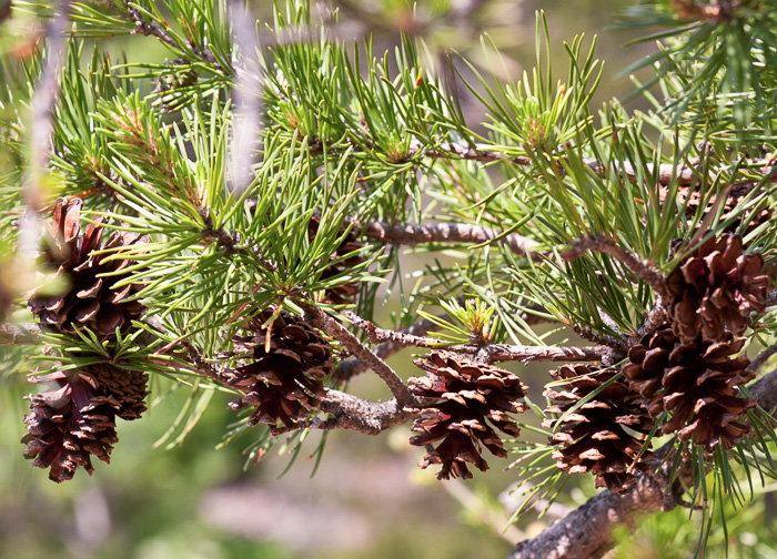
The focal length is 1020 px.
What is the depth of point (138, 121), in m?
0.353
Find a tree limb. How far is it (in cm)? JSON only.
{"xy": [483, 348], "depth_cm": 40.2}
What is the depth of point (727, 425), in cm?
35.0
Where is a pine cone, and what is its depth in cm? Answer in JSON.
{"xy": [84, 278], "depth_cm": 39.1}
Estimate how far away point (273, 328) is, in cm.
39.1
